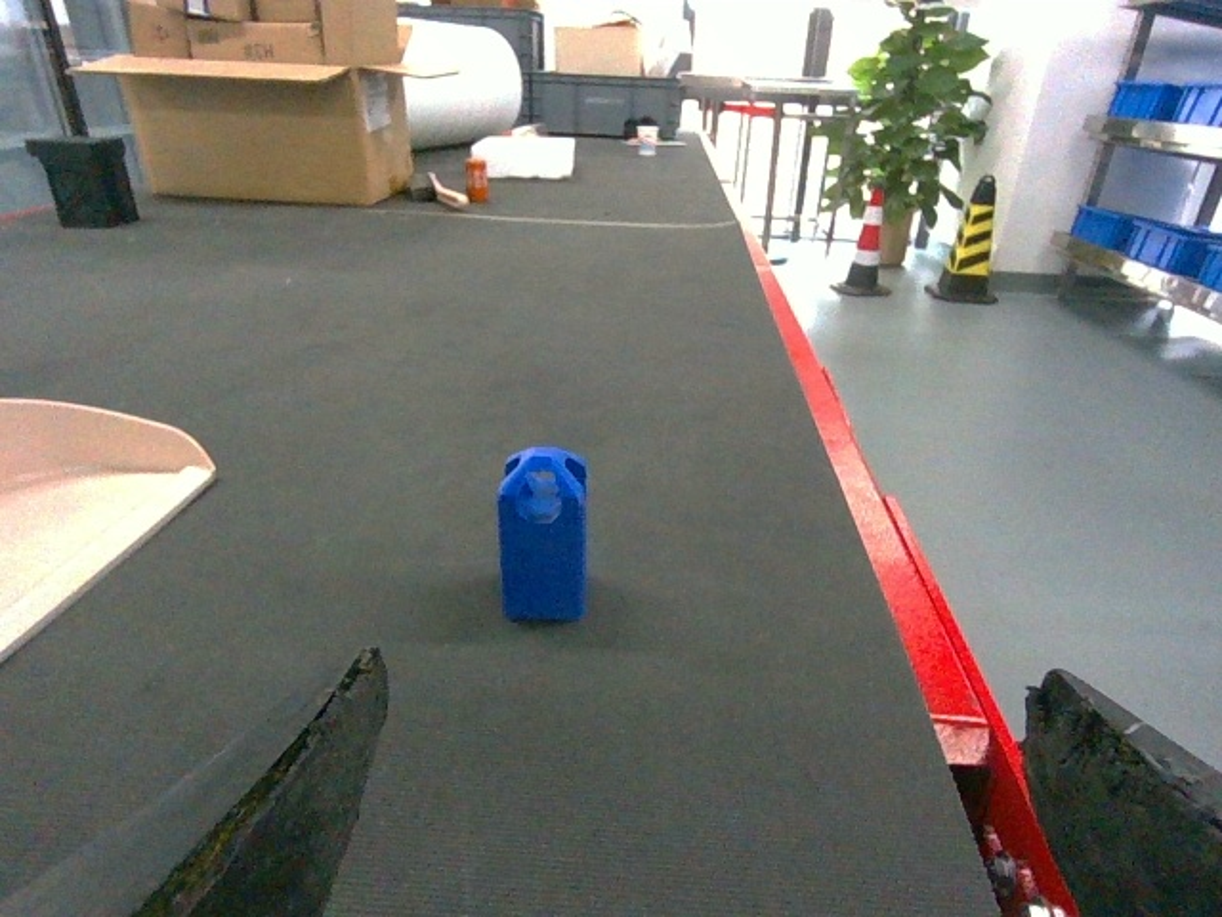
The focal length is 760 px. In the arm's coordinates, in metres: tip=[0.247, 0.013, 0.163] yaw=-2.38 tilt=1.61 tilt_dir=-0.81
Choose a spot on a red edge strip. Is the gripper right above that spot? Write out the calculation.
Red edge strip: at (951, 682)
Spot straight below the gripper: below the image
Offset right in the image ≈ 0.165 m
Offset up in the image ≈ 0.220 m
Image right, in the arm's axes = (cos(yaw), sin(yaw)) = (cos(-2.38), sin(-2.38)) = (-0.724, -0.690)
Image up, in the arm's axes = (-sin(yaw), cos(yaw)) = (0.690, -0.724)
Move = offset right * image right + offset up * image up = 0.165 * (-0.724, -0.690) + 0.220 * (0.690, -0.724) = (0.032, -0.273) m
Goal = tip + move = (0.247, 0.013) + (0.032, -0.273) = (0.279, -0.260) m
Length of the move = sqrt(0.032^2 + (-0.273)^2) = 0.275 m
Lined up (within 0.02 m)? 0.275 >= 0.02, so no
